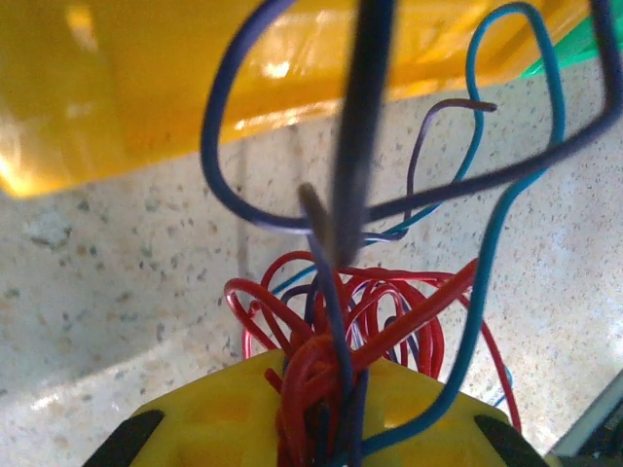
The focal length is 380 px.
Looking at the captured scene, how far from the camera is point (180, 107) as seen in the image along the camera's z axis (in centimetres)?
8.8

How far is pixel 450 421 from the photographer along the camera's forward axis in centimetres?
6.1

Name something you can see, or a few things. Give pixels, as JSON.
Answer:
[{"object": "cables", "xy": [331, 322]}]

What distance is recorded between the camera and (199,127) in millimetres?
91

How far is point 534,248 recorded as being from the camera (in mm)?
204

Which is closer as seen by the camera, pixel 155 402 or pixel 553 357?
pixel 155 402

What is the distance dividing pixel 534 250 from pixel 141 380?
199 mm

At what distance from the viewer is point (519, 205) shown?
0.184 meters

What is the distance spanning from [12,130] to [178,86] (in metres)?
0.034

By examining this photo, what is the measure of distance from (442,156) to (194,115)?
94 mm

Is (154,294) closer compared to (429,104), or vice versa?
(154,294)

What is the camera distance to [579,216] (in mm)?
227

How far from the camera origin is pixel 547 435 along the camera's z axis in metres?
0.294

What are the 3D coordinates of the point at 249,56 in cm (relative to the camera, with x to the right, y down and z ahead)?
(-1.5, -4.3, 9.2)

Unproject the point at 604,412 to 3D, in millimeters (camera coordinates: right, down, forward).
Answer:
(297, 182, 382)

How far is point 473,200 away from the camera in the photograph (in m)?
0.162

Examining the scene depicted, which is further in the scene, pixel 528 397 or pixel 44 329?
pixel 528 397

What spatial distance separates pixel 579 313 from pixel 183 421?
29.6 cm
